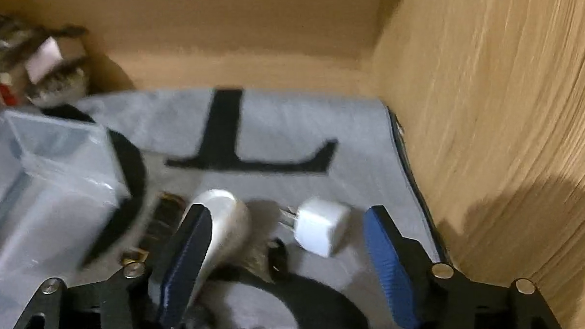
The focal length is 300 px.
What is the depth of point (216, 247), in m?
0.189
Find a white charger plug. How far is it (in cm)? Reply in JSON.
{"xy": [323, 224], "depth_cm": 19.8}
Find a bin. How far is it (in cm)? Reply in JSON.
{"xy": [36, 185], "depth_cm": 24.0}
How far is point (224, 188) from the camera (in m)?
0.268
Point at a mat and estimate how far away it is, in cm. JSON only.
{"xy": [294, 117], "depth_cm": 34.5}
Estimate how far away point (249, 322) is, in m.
0.172
